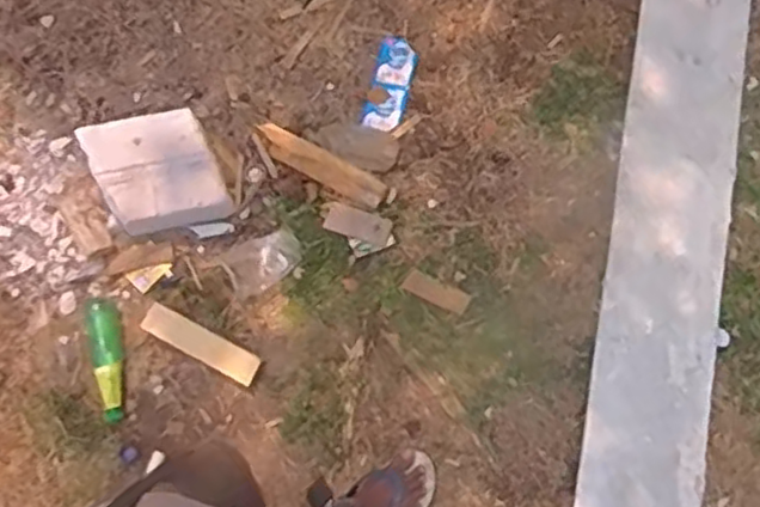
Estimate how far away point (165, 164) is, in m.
1.468
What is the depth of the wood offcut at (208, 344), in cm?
147.9
